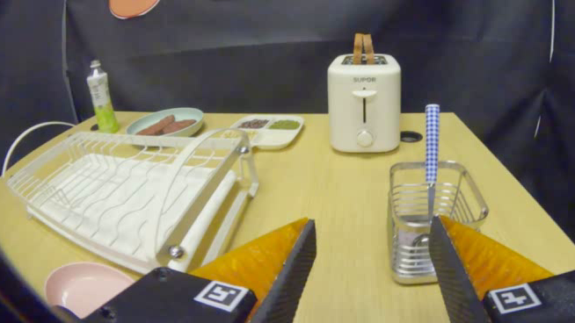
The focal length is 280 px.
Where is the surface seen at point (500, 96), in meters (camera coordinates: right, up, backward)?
(0.627, 0.205, -0.648)

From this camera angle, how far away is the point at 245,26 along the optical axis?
71.2cm

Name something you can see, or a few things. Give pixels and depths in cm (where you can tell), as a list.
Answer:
- wire basket (423, 217)
- divided tray (270, 129): 59.2 cm
- white toaster (364, 103): 41.7 cm
- blue checked handle (432, 145): 21.9 cm
- pink plate (85, 287)
- green bottle (101, 96)

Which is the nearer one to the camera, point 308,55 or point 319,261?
point 319,261

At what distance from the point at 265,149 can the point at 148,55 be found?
0.627 m

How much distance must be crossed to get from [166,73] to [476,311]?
0.965m

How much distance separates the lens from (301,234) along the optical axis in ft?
0.459

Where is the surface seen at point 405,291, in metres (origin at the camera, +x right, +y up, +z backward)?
(0.093, -0.144, -0.220)

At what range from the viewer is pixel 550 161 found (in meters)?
0.591

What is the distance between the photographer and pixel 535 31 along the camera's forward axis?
49.9cm

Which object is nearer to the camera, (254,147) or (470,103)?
(254,147)

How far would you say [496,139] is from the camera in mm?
721

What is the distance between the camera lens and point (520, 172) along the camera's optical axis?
752 millimetres

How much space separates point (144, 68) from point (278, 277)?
3.161 feet

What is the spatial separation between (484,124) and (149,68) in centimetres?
111.5

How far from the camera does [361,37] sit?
465mm

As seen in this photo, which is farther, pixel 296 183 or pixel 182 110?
pixel 182 110

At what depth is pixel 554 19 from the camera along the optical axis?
0.446 metres
